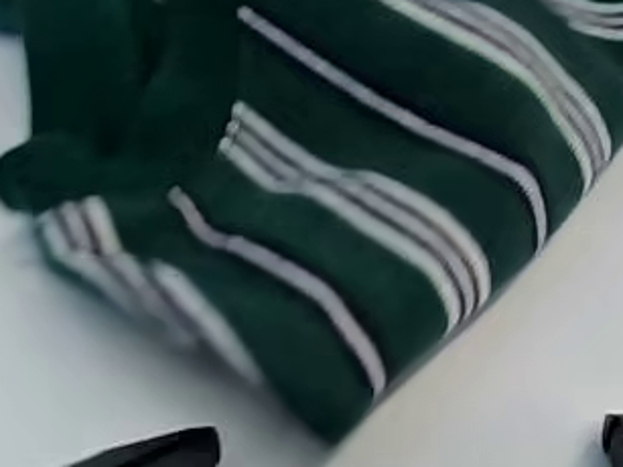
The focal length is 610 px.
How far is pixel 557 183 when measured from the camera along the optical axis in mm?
111

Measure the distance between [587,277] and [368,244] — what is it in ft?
0.150

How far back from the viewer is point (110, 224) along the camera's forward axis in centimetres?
11.9

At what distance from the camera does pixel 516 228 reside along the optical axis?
0.108m

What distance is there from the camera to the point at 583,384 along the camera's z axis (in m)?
0.101

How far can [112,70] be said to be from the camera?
5.63 inches

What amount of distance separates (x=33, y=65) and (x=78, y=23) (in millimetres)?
12

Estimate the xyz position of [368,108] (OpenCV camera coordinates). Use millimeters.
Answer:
(11, -23, 123)

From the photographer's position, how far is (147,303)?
10.6 centimetres

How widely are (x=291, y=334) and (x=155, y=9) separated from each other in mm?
85

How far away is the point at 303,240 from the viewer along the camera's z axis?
108mm

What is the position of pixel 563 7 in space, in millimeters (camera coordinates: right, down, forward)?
(55, -49, 139)

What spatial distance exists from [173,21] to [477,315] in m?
0.084

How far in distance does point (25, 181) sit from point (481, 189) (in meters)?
0.086

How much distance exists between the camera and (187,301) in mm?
101

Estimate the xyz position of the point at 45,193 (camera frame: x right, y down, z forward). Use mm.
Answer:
(-48, -6, 131)

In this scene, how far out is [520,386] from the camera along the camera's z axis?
0.103 m

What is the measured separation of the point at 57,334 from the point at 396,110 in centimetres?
7.6
